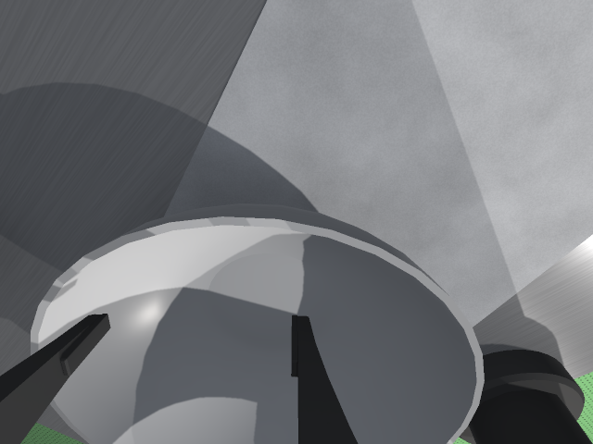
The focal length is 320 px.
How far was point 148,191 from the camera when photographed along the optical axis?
0.172m

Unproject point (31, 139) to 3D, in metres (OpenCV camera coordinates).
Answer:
(-0.131, -0.041, 0.160)

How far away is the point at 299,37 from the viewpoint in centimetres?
13.4

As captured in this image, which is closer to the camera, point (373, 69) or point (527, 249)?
point (373, 69)

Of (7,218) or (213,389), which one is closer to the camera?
(7,218)

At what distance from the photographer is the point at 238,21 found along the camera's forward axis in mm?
133

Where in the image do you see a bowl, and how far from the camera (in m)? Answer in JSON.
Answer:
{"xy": [234, 332], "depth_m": 0.216}

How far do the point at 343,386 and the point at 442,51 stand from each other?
0.650ft

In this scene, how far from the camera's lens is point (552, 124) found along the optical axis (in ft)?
0.486

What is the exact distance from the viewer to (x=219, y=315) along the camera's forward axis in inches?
8.23

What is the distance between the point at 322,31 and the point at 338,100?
0.091ft

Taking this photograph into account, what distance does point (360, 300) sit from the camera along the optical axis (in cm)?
19.3

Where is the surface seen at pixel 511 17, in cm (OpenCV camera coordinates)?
(8.5, -8.1, 12.9)

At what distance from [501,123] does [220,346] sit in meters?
0.208

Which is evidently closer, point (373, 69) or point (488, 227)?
point (373, 69)

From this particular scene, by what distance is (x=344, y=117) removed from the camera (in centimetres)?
14.9

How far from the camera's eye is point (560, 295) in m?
0.198

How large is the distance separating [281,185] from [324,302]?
81 millimetres
